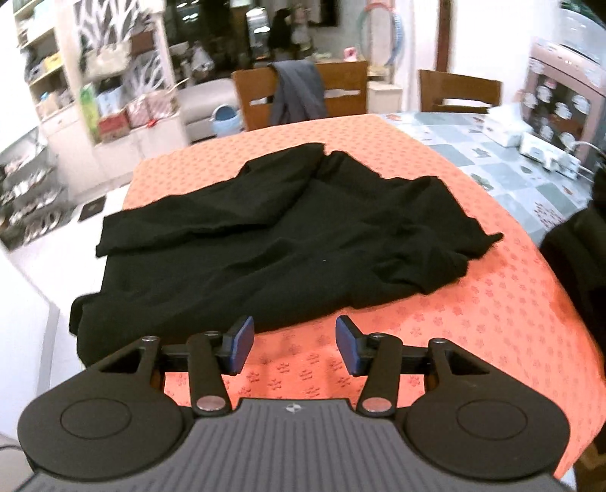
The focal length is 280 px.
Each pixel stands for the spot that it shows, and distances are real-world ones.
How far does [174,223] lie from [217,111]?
2.18 metres

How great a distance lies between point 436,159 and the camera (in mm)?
490

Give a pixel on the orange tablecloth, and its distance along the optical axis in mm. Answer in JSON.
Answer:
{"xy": [474, 314], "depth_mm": 266}

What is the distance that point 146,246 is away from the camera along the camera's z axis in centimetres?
35.2

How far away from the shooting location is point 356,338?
9.7 cm

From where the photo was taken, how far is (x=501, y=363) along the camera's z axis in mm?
220

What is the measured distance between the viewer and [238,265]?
321mm

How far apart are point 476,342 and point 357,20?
12.421 feet

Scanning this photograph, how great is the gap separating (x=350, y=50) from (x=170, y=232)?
10.939ft

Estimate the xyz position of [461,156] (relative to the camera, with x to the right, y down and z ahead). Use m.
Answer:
(0.359, -0.213, 0.506)

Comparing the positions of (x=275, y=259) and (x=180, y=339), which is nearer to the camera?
(x=180, y=339)

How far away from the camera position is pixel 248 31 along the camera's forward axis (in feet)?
12.42

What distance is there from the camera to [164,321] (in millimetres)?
253

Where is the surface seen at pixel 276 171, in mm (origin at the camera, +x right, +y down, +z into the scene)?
(-28, -127, 411)

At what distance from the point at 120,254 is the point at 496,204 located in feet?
1.97

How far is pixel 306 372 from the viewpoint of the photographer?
0.24 metres

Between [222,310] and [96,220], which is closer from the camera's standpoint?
[222,310]

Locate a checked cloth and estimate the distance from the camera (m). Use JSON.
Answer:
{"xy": [511, 166], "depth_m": 0.483}

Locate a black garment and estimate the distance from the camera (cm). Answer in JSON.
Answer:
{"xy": [288, 234], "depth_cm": 35.5}

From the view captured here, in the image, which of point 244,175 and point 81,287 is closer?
point 244,175
